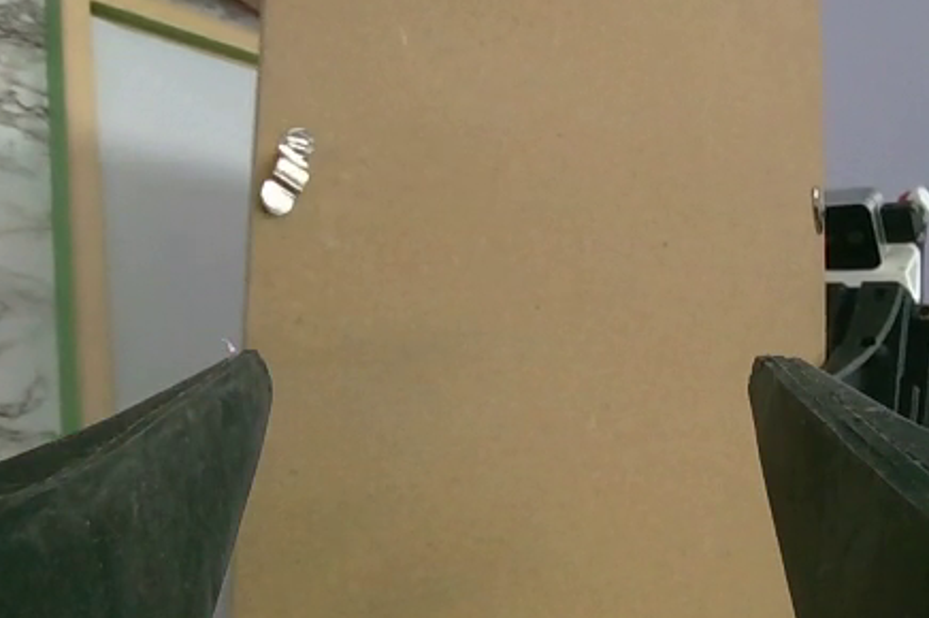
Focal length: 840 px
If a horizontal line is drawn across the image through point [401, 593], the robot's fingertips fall above it.
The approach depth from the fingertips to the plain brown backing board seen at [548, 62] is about 5.5 inches.
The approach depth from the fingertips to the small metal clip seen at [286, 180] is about 2.4 inches.
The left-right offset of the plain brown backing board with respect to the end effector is 0.2 inches right.
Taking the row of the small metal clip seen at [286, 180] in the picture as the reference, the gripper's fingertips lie below it.
